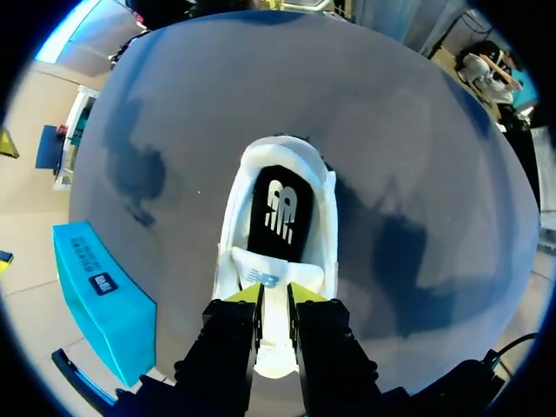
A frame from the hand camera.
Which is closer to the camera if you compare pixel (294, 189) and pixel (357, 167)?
Pixel (294, 189).
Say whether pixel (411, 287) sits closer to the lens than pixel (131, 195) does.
yes
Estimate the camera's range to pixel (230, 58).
221 millimetres or so.
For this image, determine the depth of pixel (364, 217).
200 millimetres.
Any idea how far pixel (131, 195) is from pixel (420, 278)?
497 millimetres or so.
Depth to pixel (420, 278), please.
185 millimetres.
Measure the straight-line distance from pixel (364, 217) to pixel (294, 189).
Best guess: 96 millimetres.
